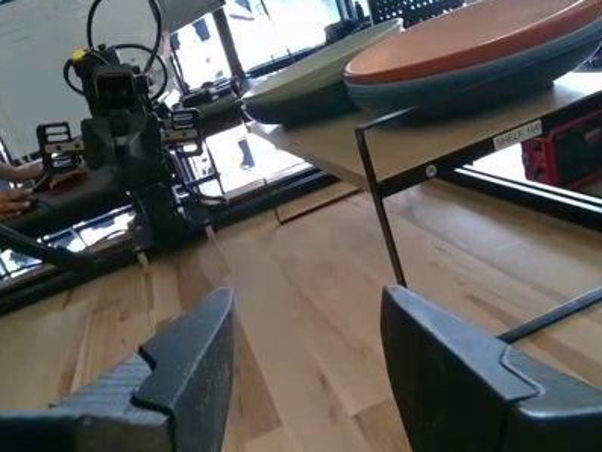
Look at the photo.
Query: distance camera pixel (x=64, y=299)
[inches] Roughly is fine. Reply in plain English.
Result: Along the camera's viewing axis, pixel (x=64, y=299) is 27 inches out.
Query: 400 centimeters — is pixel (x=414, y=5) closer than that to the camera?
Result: yes
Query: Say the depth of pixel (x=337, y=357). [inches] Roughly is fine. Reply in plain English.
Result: The estimated depth of pixel (x=337, y=357) from the camera is 16 inches.
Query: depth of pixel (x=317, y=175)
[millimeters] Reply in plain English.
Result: The distance from the camera to pixel (x=317, y=175) is 830 millimeters.
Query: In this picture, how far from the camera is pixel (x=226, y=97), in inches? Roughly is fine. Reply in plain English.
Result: The distance from the camera to pixel (x=226, y=97) is 43 inches.
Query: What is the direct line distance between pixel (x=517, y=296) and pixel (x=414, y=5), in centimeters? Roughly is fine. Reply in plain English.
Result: Straight-line distance, pixel (x=517, y=296) to pixel (x=414, y=5): 219 centimeters.
